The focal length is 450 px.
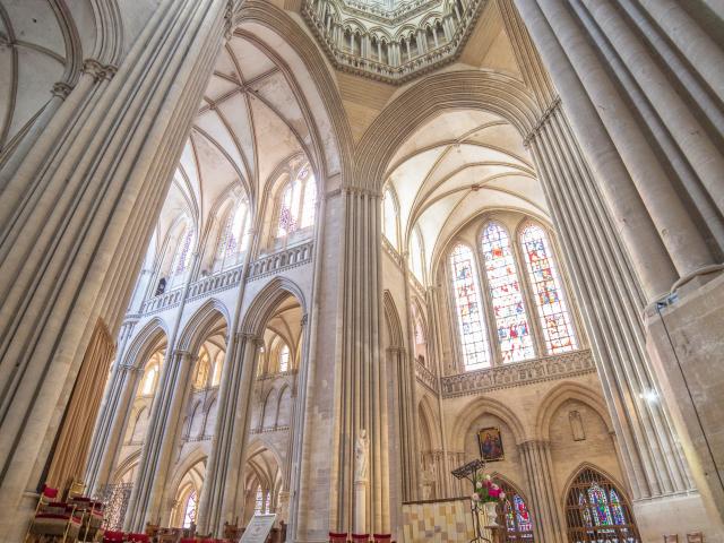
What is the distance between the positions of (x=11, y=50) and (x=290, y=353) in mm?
13291

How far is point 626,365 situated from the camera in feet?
22.9

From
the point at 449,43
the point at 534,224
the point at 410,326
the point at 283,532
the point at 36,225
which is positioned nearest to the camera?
the point at 36,225

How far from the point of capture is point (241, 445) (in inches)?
468

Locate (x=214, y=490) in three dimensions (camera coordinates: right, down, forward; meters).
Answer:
(-3.64, 5.39, 11.16)

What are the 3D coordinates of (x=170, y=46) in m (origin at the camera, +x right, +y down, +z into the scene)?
(-2.84, -3.32, 6.70)

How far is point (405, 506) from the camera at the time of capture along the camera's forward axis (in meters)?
9.38

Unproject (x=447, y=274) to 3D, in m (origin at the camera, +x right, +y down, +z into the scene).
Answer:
(3.76, 0.12, 19.94)

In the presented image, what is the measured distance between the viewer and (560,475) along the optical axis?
47.8 feet

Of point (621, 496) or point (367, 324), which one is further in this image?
point (621, 496)

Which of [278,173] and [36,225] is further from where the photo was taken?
[278,173]

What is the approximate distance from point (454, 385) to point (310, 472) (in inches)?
358

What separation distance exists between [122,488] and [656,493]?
1644 cm

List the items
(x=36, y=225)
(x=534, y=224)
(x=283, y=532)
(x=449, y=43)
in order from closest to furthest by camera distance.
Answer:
(x=36, y=225) → (x=283, y=532) → (x=449, y=43) → (x=534, y=224)

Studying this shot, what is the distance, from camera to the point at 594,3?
4207mm

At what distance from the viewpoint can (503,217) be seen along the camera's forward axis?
19594 mm

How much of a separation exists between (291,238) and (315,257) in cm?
280

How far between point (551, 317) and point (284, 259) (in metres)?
10.1

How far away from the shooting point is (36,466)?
381 centimetres

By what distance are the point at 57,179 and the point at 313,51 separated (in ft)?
32.9

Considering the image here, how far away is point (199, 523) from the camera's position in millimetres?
10750

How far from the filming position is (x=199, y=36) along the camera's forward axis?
23.4 ft

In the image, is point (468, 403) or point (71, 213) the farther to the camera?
point (468, 403)
